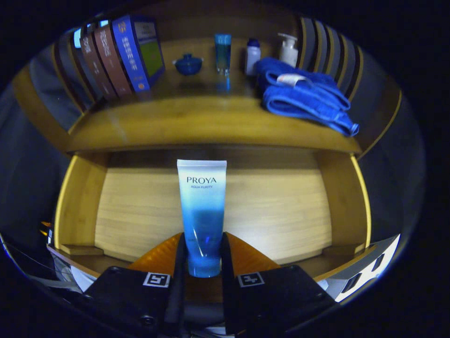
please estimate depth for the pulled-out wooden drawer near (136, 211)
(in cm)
27.3 cm or so.

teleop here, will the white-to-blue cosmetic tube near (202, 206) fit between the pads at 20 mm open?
No

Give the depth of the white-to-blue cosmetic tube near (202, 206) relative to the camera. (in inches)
About 5.0 in from the camera.

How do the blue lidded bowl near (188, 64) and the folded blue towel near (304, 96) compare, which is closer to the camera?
The folded blue towel, by the look of it.

